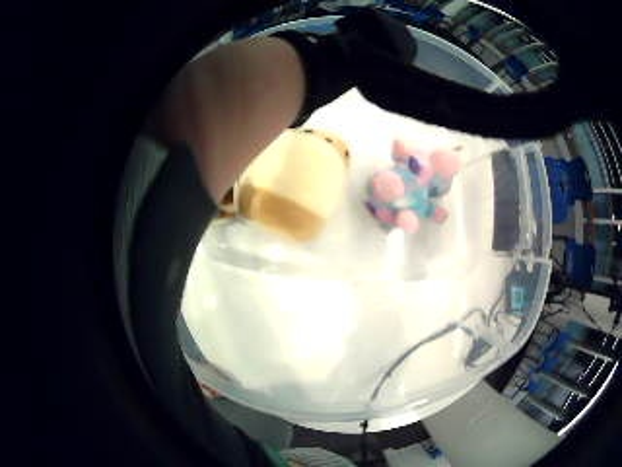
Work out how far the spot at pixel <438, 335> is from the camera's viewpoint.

262 mm

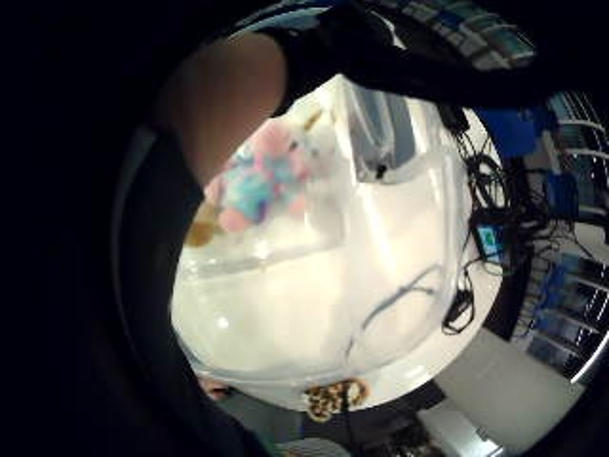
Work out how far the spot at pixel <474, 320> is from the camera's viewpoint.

319 mm

